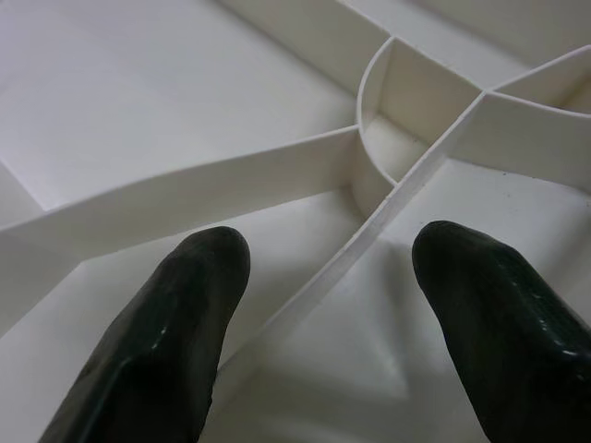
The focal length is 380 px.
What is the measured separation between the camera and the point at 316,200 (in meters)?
0.13

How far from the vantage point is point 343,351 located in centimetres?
11.0

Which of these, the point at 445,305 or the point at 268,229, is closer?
the point at 445,305

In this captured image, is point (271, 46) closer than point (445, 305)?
No

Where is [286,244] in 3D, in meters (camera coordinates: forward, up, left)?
(0.125, -0.009, 0.004)

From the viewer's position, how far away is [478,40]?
0.16 meters

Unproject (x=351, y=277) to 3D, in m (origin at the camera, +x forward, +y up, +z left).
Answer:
(0.119, -0.019, -0.016)

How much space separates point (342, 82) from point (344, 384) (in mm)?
115

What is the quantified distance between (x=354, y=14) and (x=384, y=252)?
81 mm

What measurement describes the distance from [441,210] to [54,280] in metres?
0.14

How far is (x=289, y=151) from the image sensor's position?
0.11 meters

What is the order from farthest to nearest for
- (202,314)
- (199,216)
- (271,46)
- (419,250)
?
(271,46) > (199,216) > (419,250) > (202,314)

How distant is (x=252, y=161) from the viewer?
4.35 inches

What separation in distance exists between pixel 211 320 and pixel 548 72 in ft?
0.40

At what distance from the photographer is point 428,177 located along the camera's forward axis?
12.5cm

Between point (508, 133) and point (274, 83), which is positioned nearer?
point (508, 133)

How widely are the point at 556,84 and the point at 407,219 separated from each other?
0.06 metres

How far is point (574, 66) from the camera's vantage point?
4.55 inches

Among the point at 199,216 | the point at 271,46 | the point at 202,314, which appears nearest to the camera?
the point at 202,314

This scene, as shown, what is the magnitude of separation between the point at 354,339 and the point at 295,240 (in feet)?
0.12

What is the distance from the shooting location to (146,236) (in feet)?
0.42

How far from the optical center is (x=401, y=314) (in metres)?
0.11

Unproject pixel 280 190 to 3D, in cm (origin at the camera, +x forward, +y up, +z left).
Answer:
(12.7, 0.9, 0.7)
